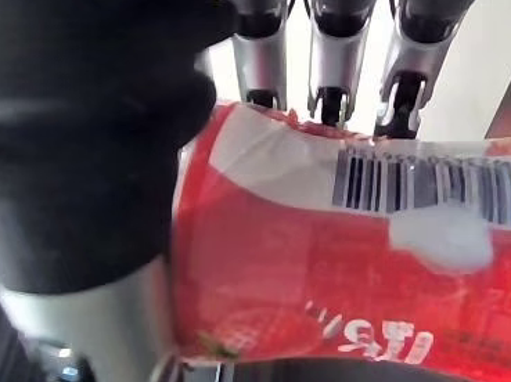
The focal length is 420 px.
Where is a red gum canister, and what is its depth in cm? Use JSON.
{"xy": [380, 259], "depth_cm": 8.5}
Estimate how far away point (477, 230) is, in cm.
8.6
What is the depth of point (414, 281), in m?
0.084
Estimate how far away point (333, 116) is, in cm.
15.3
